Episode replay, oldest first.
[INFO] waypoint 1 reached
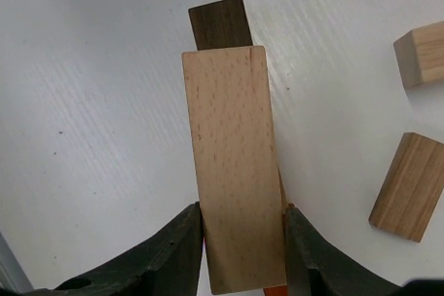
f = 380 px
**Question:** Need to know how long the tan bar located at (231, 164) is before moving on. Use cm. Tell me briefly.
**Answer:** close to 8.7 centimeters

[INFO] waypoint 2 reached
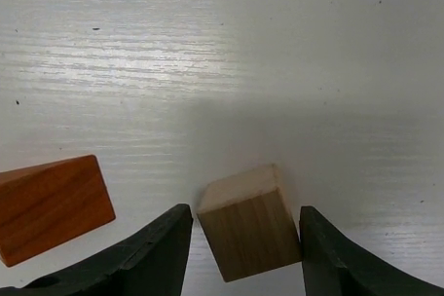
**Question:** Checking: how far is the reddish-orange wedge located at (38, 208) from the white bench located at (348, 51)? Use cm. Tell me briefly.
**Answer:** roughly 12.8 centimeters

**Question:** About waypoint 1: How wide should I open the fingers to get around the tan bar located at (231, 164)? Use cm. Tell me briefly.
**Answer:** 2.9 centimeters or so.

